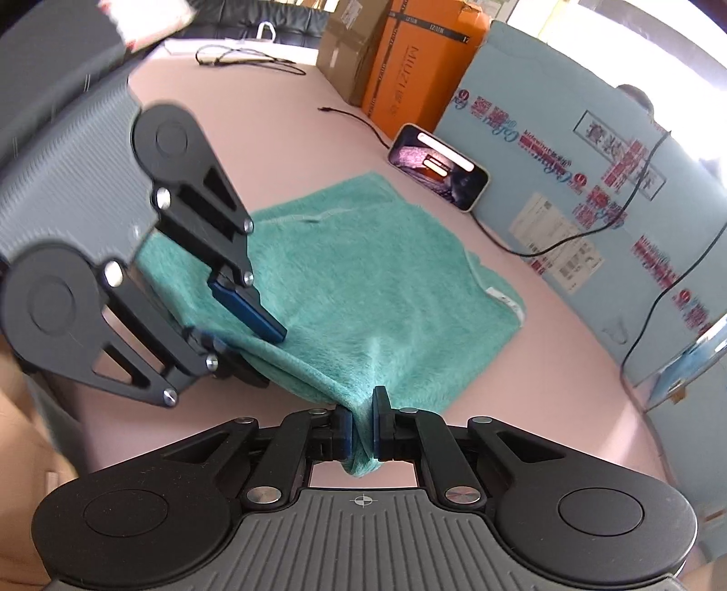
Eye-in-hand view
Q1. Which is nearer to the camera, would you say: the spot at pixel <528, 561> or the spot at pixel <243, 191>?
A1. It looks like the spot at pixel <528, 561> is nearer.

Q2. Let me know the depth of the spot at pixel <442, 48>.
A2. 380 mm from the camera.

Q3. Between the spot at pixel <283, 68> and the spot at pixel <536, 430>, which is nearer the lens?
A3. The spot at pixel <536, 430> is in front.

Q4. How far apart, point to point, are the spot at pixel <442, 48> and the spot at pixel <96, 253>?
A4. About 513 mm.

